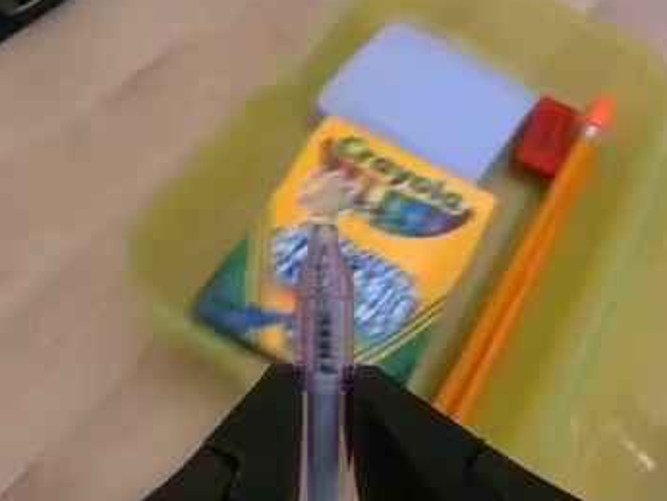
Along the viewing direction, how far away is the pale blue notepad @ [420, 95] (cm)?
approximately 28.3 cm

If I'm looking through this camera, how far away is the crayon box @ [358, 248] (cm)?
approximately 22.1 cm

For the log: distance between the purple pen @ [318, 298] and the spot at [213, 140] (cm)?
approximately 15.5 cm

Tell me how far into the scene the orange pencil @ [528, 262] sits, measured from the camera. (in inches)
approximately 10.3 in

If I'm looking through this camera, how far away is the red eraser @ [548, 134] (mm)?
approximately 288 mm

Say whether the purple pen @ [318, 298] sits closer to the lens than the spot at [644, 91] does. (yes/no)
yes

